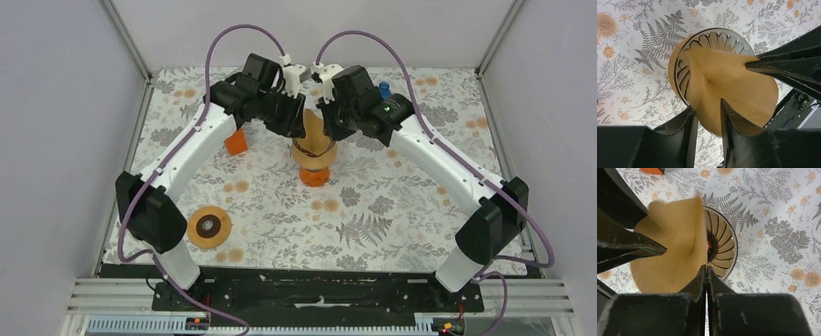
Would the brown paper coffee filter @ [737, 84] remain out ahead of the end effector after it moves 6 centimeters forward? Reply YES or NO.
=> NO
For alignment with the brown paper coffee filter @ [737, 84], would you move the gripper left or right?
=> right
